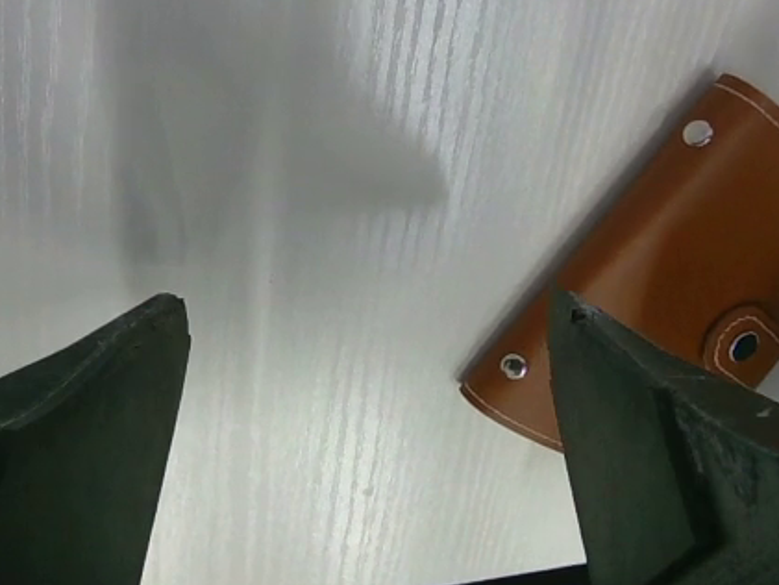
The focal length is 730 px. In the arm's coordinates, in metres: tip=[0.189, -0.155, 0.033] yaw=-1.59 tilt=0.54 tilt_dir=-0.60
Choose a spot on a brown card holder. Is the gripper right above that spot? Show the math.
Brown card holder: pixel (742, 217)
Spot straight below the gripper: (335, 264)
Gap right in the picture: about 0.103 m
Gap up in the picture: about 0.003 m
Picture right, in the arm's axes = (cos(yaw), sin(yaw)) = (cos(-1.59), sin(-1.59)) = (-0.019, -1.000)
Picture up, in the arm's axes = (-sin(yaw), cos(yaw)) = (1.000, -0.019)
Move = gap right * picture right + gap up * picture up = 0.103 * (-0.019, -1.000) + 0.003 * (1.000, -0.019) = (0.001, -0.103) m
Target = tip + move = (0.189, -0.155) + (0.001, -0.103) = (0.190, -0.258) m
Distance to move = sqrt(0.001^2 + (-0.103)^2) = 0.103 m
Lined up (within 0.02 m)? 0.103 >= 0.02, so no
